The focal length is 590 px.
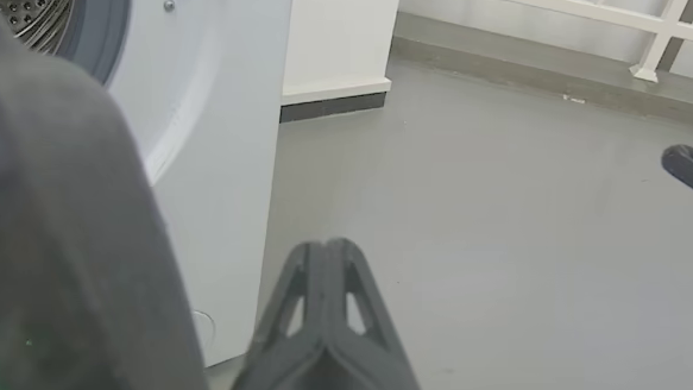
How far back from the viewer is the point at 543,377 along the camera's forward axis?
803 millimetres

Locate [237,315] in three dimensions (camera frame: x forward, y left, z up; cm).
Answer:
(67.0, 12.8, -14.1)

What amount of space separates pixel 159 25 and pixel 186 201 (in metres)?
0.160

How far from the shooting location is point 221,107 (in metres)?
0.502

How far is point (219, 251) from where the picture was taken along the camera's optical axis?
595 millimetres

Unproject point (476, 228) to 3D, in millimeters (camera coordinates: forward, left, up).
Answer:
(1080, -239, -65)

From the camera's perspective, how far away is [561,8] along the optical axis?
5.716 feet

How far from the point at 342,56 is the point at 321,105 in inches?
4.66

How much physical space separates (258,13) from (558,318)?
0.689 metres

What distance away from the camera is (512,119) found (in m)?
1.523

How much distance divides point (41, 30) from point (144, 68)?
7.8 cm

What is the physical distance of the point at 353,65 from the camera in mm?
1335

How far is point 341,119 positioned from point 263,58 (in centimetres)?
86.3

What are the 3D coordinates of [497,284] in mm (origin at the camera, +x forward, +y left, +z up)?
(952, -247, -149)

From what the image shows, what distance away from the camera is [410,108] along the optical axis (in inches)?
57.61

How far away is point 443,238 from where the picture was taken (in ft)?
3.402

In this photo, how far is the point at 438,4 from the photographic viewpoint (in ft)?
6.170

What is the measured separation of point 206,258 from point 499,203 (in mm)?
732
